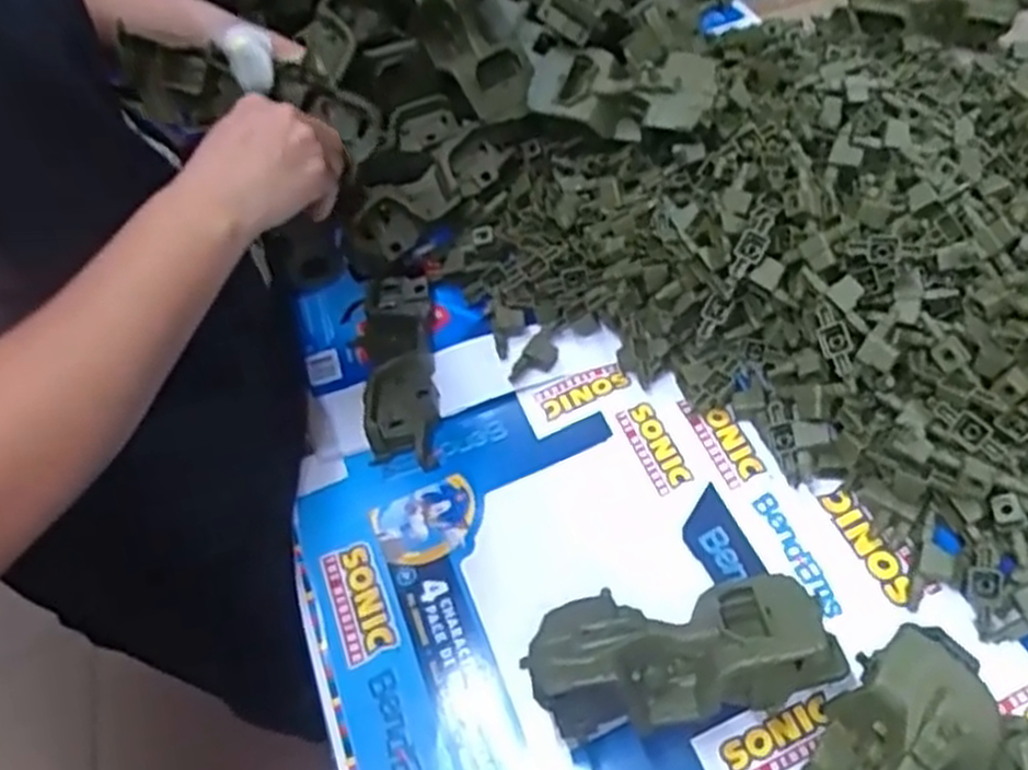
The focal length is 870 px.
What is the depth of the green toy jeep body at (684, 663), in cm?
53.9
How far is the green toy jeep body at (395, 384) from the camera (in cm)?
72.5
